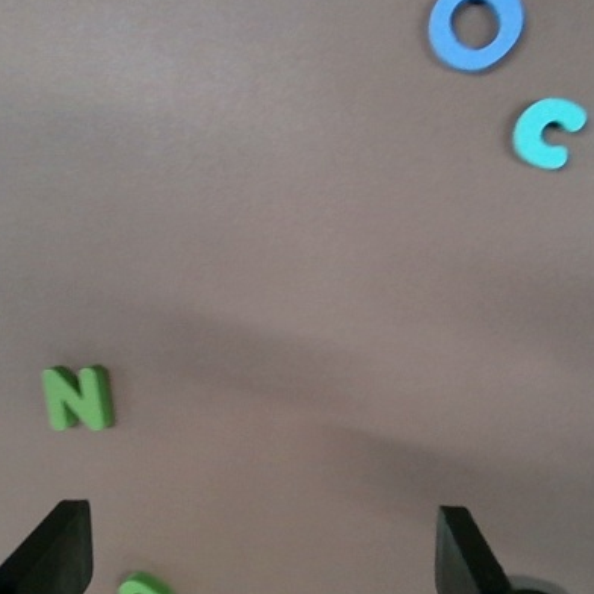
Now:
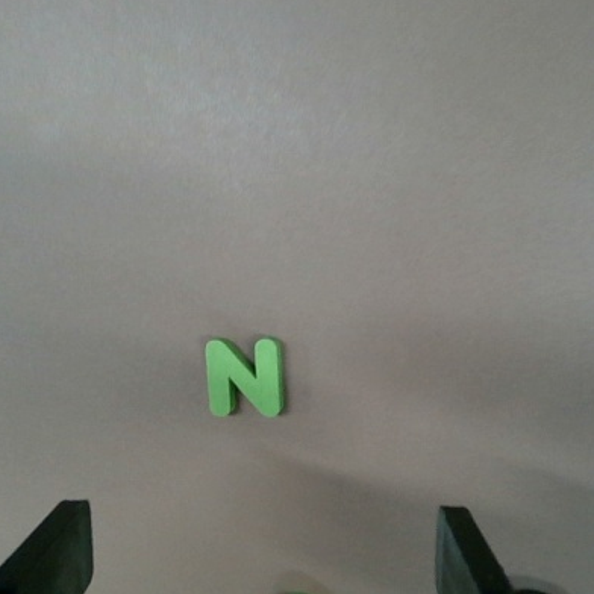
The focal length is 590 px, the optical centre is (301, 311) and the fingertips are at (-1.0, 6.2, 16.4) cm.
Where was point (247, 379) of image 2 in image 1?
[76, 400]
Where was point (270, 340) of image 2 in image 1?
[91, 368]
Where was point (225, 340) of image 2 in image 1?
[59, 367]
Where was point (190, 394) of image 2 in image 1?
[36, 410]
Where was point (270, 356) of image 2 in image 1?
[92, 382]
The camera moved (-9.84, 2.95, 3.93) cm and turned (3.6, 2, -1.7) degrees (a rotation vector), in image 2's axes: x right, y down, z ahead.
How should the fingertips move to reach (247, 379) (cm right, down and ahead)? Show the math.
Same point in image 1: (76, 400)
Lens distortion: small
Without the rotation = (76, 400) rotated by (-3.6, -2, 1.7) degrees = (46, 433)
Parallax in x = 46 - 247 = -201 px
Pixels from centre = 46 - 301 = -255 px
Depth = (focal length * move right - pixels from centre * move ahead) / parallax = (590 * (-9.84) - (-255) * 3.93) / (-201) = (-5805.6 - (-1002.15)) / (-201) = -4803.45 / (-201) = 23.9 cm
Right of the camera = (x - centre x) * depth / focal length = (247 - 301) * 23.9 / 590 = -2.2 cm
Down from the camera = (y - centre y) * depth / focal length = (379 - 311) * 23.9 / 590 = 2.8 cm
Offset = (right, down, depth) - fingertips = (-2.2, 2.8, 23.9) - (-1.0, 6.2, 16.4) = (-1.2, -3.4, 7.5) cm
Is that point where the fingertips would close? no
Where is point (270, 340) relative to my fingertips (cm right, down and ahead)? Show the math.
Same point in image 1: (91, 368)
Lens distortion: small
Without the rotation = (91, 368) rotated by (-3.6, -2, 1.7) degrees = (64, 400)
Parallax in x = 64 - 270 = -206 px
Pixels from centre = 64 - 301 = -237 px
Depth = (focal length * move right - pixels from centre * move ahead) / parallax = (590 * (-9.84) - (-237) * 3.93) / (-206) = (-5805.6 - (-931.41)) / (-206) = -4874.19 / (-206) = 23.7 cm
Right of the camera = (x - centre x) * depth / focal length = (270 - 301) * 23.7 / 590 = -1.2 cm
Down from the camera = (y - centre y) * depth / focal length = (340 - 311) * 23.7 / 590 = 1.2 cm
Offset = (right, down, depth) - fingertips = (-1.2, 1.2, 23.7) - (-1.0, 6.2, 16.4) = (-0.2, -5.0, 7.3) cm
Is that point where the fingertips would close? no
